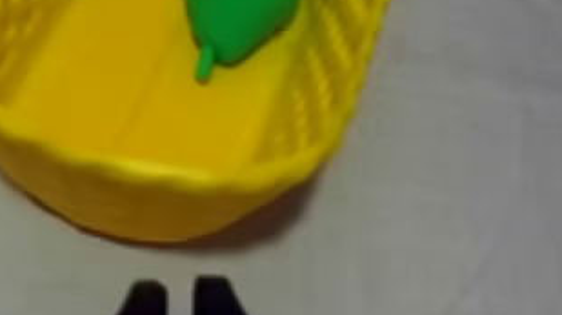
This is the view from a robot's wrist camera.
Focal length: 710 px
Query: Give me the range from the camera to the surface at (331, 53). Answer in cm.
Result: 32.2 centimetres
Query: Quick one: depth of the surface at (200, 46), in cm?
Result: 36.2 centimetres
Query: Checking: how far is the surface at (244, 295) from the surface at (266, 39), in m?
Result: 0.133 metres
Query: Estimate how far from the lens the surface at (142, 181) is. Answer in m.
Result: 0.226 metres
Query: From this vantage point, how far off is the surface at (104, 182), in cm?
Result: 23.3 centimetres
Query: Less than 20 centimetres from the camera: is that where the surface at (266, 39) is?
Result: no
